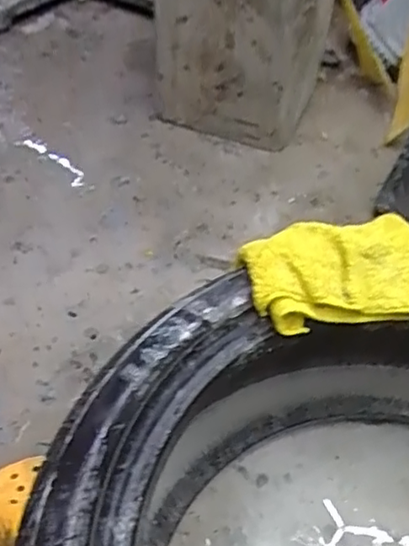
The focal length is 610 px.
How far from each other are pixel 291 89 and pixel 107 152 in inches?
12.77

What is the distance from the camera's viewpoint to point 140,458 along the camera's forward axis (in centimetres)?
44.4

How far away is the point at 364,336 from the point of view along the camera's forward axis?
73.6 cm

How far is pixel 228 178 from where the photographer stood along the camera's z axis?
1.066 m

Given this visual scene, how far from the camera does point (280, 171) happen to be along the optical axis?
1.094 m

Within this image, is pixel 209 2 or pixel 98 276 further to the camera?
pixel 209 2

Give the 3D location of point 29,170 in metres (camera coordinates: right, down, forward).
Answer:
(-0.286, -0.155, 1.068)

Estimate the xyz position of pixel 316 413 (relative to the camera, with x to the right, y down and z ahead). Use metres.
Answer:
(0.135, 0.170, 0.722)

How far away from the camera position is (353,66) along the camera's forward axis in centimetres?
135.8

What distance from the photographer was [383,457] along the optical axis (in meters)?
0.715

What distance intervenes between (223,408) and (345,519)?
19.3 centimetres

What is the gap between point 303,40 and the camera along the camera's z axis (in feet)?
3.357

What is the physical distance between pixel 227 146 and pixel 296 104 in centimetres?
13.1

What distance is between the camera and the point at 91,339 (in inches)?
32.72

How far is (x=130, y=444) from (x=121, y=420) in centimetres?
1.9

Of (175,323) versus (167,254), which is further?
(167,254)

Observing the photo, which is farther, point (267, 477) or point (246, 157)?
point (246, 157)

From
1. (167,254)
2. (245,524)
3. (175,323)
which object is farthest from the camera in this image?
(167,254)

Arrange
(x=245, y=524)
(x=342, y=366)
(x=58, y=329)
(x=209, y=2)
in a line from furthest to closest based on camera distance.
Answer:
1. (x=209, y=2)
2. (x=58, y=329)
3. (x=342, y=366)
4. (x=245, y=524)

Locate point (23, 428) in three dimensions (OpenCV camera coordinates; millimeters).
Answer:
(-219, 188, 721)

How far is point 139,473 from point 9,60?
43.79 inches

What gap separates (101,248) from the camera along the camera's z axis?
962 millimetres

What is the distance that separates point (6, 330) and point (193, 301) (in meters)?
0.386
